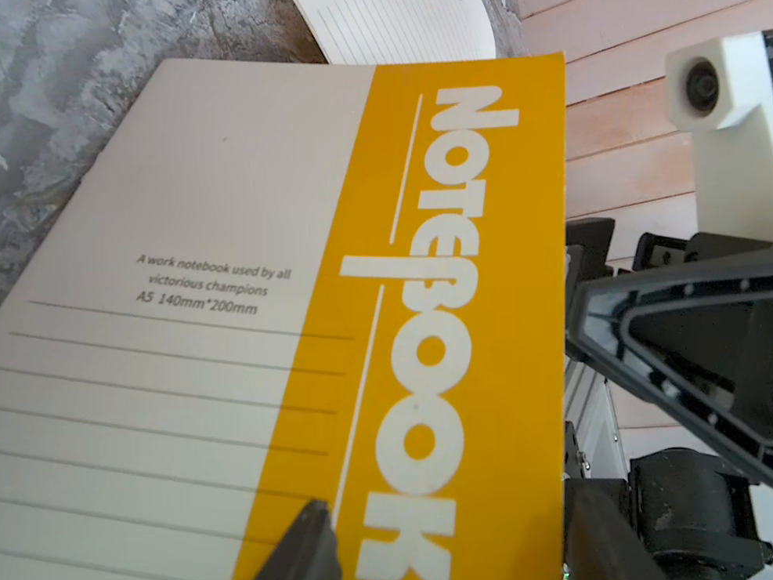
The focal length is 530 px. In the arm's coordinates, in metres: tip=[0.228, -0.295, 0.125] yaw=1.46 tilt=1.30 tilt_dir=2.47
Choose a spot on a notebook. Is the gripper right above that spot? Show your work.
Notebook: pixel (277, 324)
Spot straight below the gripper: (443, 514)
Offset right in the image: about -0.009 m
Offset up in the image: about 0.037 m
Image right, in the arm's axes = (cos(yaw), sin(yaw)) = (cos(1.46), sin(1.46)) = (0.111, 0.994)
Image up, in the arm's axes = (-sin(yaw), cos(yaw)) = (-0.994, 0.111)
Move = offset right * image right + offset up * image up = -0.009 * (0.111, 0.994) + 0.037 * (-0.994, 0.111) = (-0.038, -0.005) m
Goal = tip + move = (0.228, -0.295) + (-0.038, -0.005) = (0.190, -0.300) m
Length of the move = sqrt((-0.038)^2 + (-0.005)^2) = 0.038 m
Lined up (within 0.02 m)? 0.038 >= 0.02, so no
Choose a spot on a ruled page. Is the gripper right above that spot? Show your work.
Ruled page: pixel (42, 546)
Spot straight below the gripper: (443, 514)
Offset right in the image: about -0.029 m
Offset up in the image: about -0.004 m
Image right, in the arm's axes = (cos(yaw), sin(yaw)) = (cos(1.46), sin(1.46)) = (0.111, 0.994)
Image up, in the arm's axes = (-sin(yaw), cos(yaw)) = (-0.994, 0.111)
Move = offset right * image right + offset up * image up = -0.029 * (0.111, 0.994) + (-0.004) * (-0.994, 0.111) = (0.001, -0.029) m
Goal = tip + move = (0.228, -0.295) + (0.001, -0.029) = (0.229, -0.324) m
Length of the move = sqrt(0.001^2 + (-0.029)^2) = 0.029 m
Lined up (within 0.02 m)? 0.029 >= 0.02, so no
